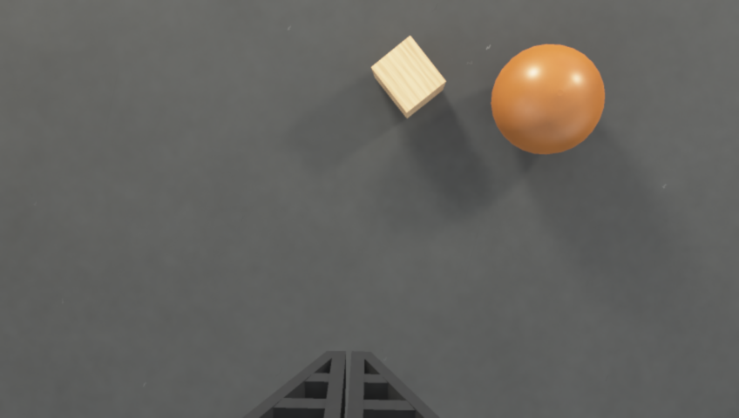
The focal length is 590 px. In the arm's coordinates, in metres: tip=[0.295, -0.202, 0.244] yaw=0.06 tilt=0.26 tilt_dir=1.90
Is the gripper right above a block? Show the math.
Block: at (408, 77)
Spot straight below the gripper: (393, 230)
Gap right in the image ≈ 0.008 m
Gap up in the image ≈ 0.099 m
Image right, in the arm's axes = (cos(yaw), sin(yaw)) = (cos(0.06), sin(0.06)) = (0.998, 0.060)
Image up, in the arm's axes = (-sin(yaw), cos(yaw)) = (-0.060, 0.998)
Move = gap right × image right + gap up × image up = 0.008 × (0.998, 0.060) + 0.099 × (-0.060, 0.998) = (0.002, 0.099) m
Target = tip + move = (0.295, -0.202) + (0.002, 0.099) = (0.297, -0.103) m
Length of the move = √(0.002² + 0.099²) = 0.099 m
Lined up (within 0.02 m)? 0.099 ≥ 0.02, so no
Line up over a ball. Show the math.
Ball: at (547, 98)
Spot straight below the gripper: (393, 230)
Gap right in the image ≈ 0.086 m
Gap up in the image ≈ 0.083 m
Image right, in the arm's axes = (cos(yaw), sin(yaw)) = (cos(0.06), sin(0.06)) = (0.998, 0.060)
Image up, in the arm's axes = (-sin(yaw), cos(yaw)) = (-0.060, 0.998)
Move = gap right × image right + gap up × image up = 0.086 × (0.998, 0.060) + 0.083 × (-0.060, 0.998) = (0.081, 0.088) m
Target = tip + move = (0.295, -0.202) + (0.081, 0.088) = (0.376, -0.114) m
Length of the move = √(0.081² + 0.088²) = 0.120 m
Lined up before the move (within 0.02 m)? 0.120 ≥ 0.02, so no
